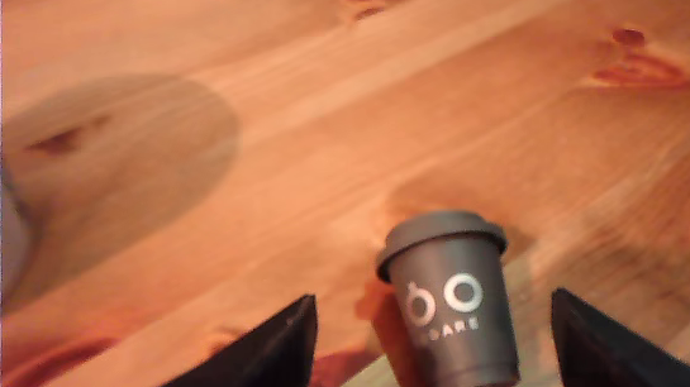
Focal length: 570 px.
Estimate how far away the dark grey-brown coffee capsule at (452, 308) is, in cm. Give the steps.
Real size ≈ 2.7 cm
Endpoints: (406, 328), (506, 287)
Size in the image = √((506 − 406)² + (328 − 287)²) = 108 px
Depth = focal length × real size ÷ size in the image = 570 × 2.7 ÷ 108 = 14.2 cm
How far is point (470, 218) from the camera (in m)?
0.15
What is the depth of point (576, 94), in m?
0.23
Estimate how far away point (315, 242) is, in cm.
18.0
